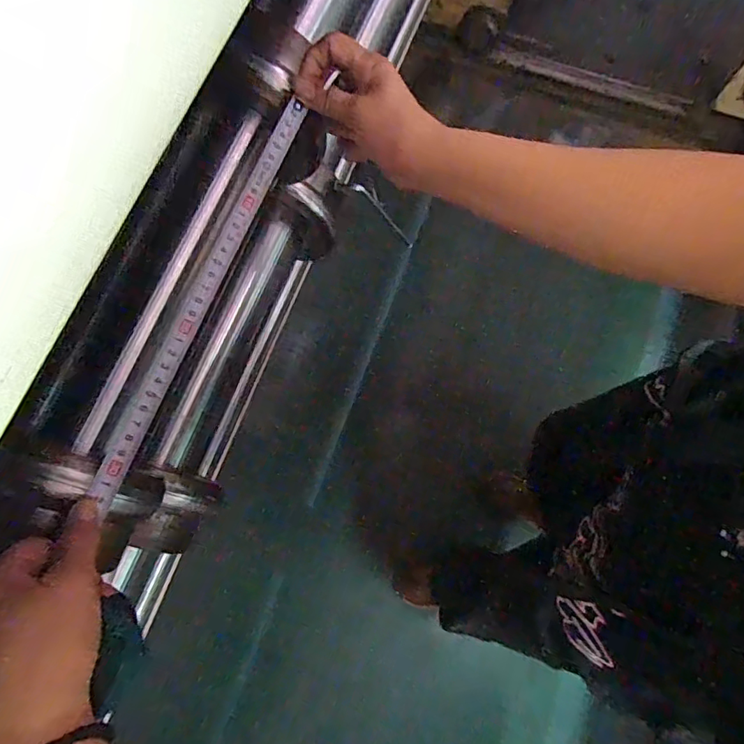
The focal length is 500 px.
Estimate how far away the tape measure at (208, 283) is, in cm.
34.4
